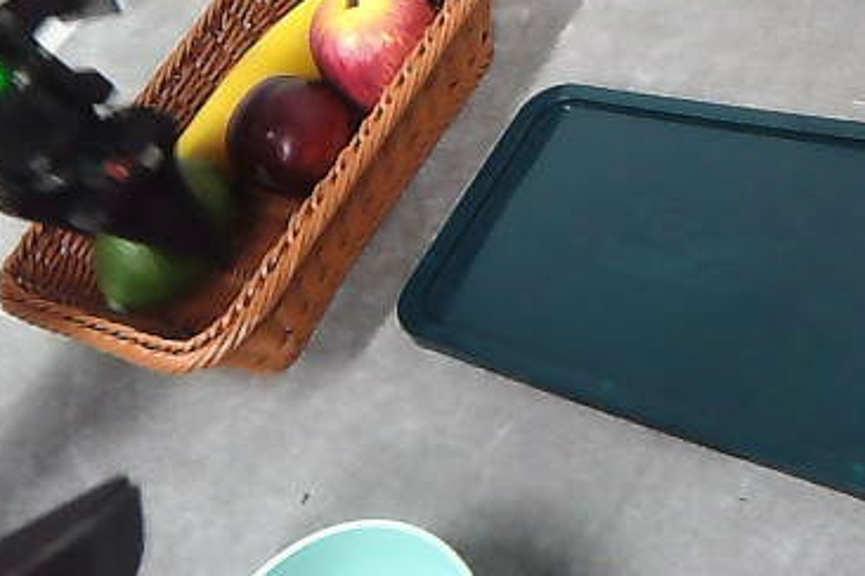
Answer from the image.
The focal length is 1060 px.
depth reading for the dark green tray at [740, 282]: 45 centimetres.
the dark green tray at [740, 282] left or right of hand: Right.
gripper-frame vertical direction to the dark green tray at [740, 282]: Down.
